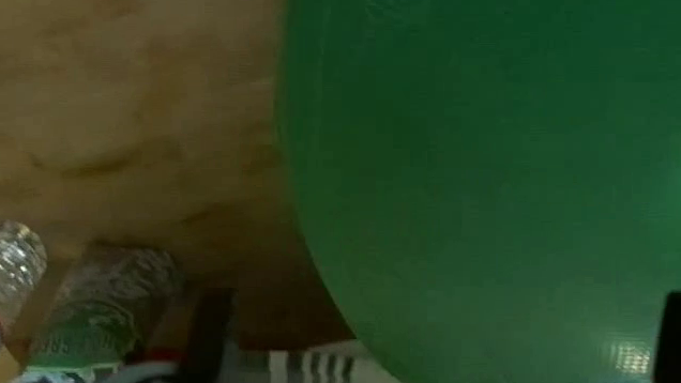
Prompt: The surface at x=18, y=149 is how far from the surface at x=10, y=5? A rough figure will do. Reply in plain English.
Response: distance from the surface at x=10, y=5 to the surface at x=18, y=149 is roughly 12 cm

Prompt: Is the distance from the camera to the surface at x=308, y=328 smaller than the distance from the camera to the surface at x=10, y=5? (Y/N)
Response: N

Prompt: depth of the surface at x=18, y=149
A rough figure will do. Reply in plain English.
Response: The distance between the camera and the surface at x=18, y=149 comes out to 60 cm.

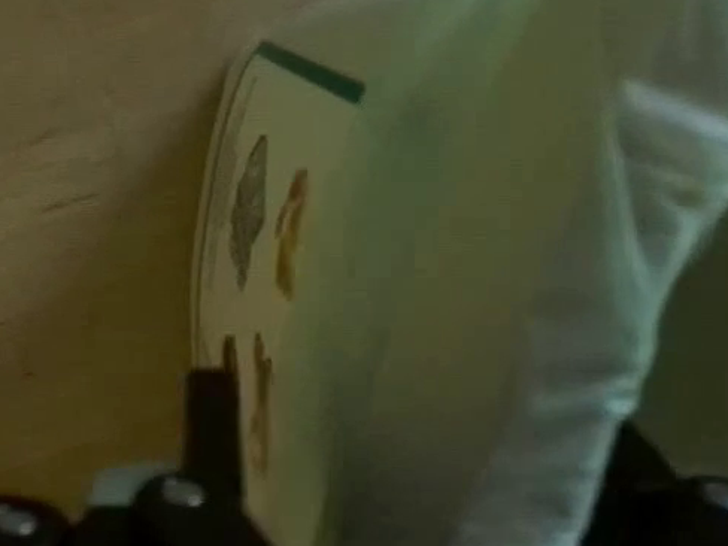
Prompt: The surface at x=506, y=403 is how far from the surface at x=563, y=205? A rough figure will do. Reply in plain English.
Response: distance from the surface at x=563, y=205 to the surface at x=506, y=403 is roughly 2 cm

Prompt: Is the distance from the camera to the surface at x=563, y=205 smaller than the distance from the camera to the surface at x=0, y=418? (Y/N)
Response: Y

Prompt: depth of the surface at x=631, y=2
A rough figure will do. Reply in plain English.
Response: The distance between the camera and the surface at x=631, y=2 comes out to 11 cm.

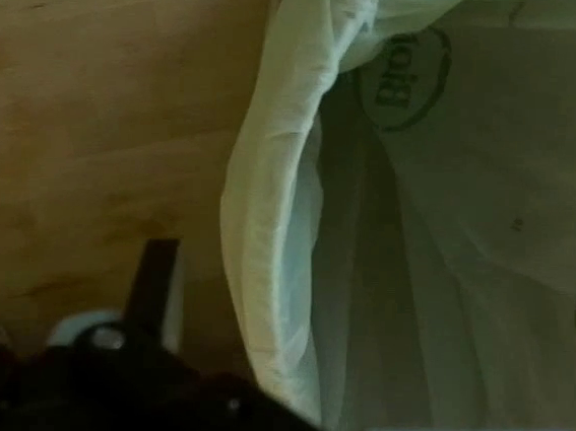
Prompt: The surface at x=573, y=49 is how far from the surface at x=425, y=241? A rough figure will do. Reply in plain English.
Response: distance from the surface at x=425, y=241 to the surface at x=573, y=49 is roughly 13 cm

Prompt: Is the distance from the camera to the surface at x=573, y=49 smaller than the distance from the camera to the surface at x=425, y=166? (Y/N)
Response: Y

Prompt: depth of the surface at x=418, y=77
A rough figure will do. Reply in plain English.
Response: The distance between the camera and the surface at x=418, y=77 comes out to 38 cm.

